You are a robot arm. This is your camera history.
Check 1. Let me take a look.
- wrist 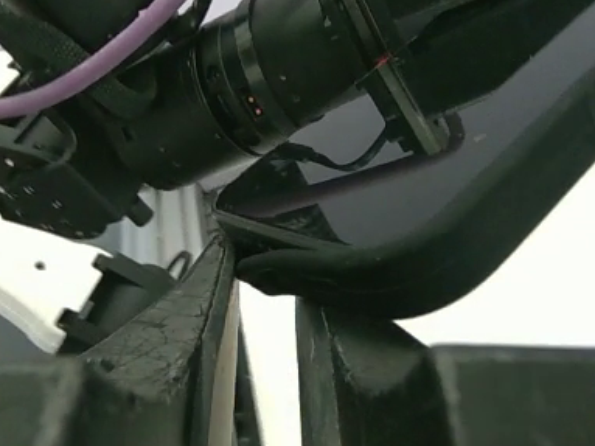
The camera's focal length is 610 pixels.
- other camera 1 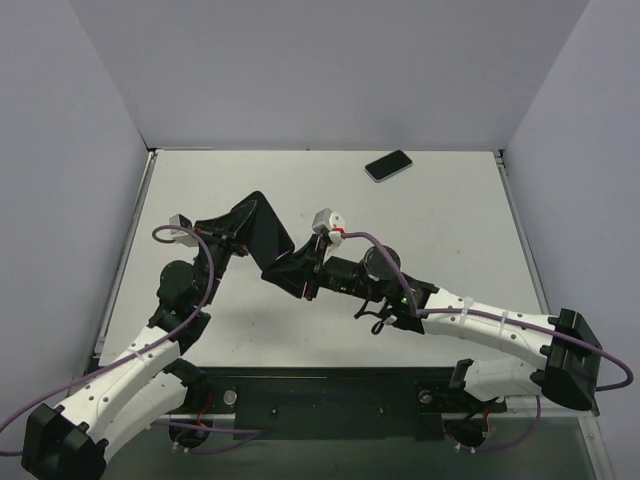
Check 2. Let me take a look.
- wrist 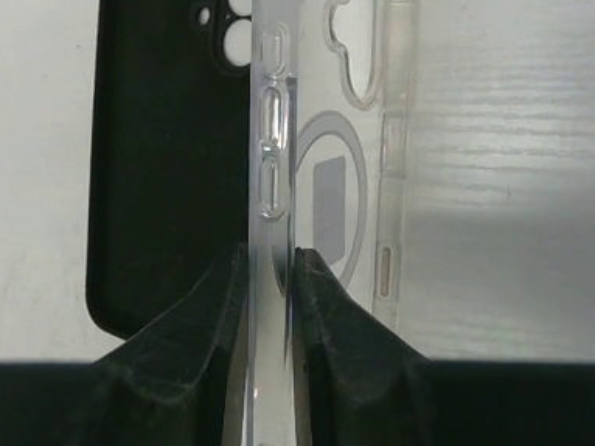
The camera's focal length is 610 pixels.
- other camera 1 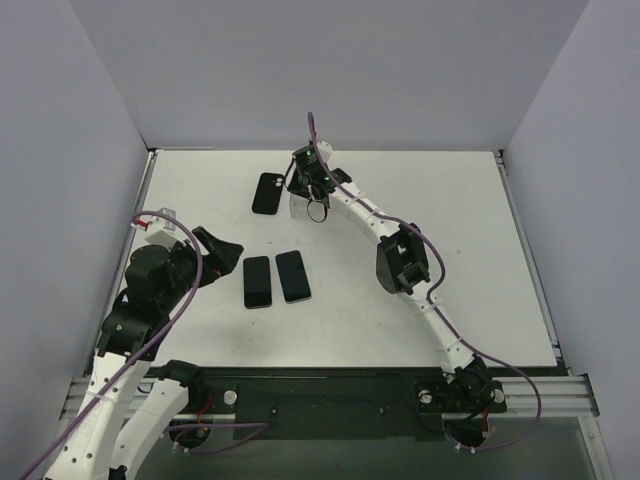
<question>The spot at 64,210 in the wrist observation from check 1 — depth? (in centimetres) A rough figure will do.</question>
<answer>Close to 26 centimetres.</answer>
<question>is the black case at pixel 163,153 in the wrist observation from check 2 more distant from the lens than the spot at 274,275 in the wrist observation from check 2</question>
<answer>Yes</answer>
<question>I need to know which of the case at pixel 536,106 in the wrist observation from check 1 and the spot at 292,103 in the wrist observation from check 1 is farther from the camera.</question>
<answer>The spot at 292,103 in the wrist observation from check 1 is the more distant one.</answer>
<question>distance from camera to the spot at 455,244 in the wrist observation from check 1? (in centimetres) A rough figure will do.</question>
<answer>9 centimetres.</answer>
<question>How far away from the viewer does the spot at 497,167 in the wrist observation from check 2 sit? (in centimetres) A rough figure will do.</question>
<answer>It's about 18 centimetres away.</answer>
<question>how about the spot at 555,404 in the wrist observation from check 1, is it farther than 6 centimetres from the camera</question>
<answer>No</answer>
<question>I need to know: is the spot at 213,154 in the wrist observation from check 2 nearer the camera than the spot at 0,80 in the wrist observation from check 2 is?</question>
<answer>Yes</answer>
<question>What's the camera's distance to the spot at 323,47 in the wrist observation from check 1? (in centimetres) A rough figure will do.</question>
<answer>The spot at 323,47 in the wrist observation from check 1 sits about 18 centimetres away.</answer>
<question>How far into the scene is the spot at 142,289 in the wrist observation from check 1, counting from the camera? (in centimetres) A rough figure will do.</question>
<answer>Its depth is about 42 centimetres.</answer>
